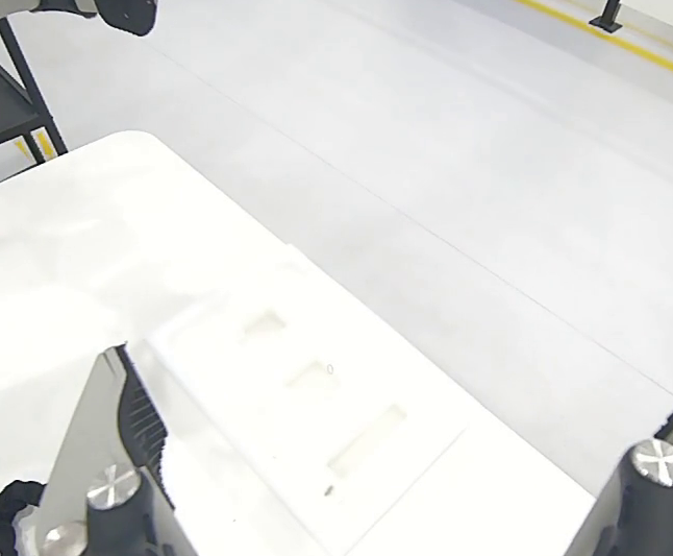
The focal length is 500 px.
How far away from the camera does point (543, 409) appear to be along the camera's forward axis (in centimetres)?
113.7

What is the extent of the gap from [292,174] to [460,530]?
54.04 inches

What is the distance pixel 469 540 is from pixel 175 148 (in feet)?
5.26

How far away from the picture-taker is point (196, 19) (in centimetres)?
228.4

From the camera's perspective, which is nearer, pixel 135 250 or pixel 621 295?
pixel 135 250

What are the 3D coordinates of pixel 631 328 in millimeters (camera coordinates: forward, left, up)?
(1282, -817, -137)

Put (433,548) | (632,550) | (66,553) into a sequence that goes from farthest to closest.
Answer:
(433,548), (66,553), (632,550)

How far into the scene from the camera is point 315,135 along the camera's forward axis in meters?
1.79

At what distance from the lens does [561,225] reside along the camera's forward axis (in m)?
1.53

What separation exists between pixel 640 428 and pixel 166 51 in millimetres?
2145

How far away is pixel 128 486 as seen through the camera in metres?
0.09

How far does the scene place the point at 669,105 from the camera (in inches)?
77.87

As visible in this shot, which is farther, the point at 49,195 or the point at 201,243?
the point at 49,195

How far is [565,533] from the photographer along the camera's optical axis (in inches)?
17.25

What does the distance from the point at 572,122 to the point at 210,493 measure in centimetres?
192.3

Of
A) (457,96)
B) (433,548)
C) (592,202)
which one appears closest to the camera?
(433,548)

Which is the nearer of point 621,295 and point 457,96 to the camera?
point 621,295

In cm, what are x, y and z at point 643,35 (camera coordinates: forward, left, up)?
(232.6, -150.6, 121.6)

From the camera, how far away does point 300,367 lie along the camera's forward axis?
0.53 metres

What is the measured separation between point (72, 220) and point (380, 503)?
1.790 ft

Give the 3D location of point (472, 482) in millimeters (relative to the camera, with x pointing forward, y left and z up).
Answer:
(474, -133, -207)

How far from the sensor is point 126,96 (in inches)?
75.81

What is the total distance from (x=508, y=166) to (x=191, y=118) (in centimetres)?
111.5
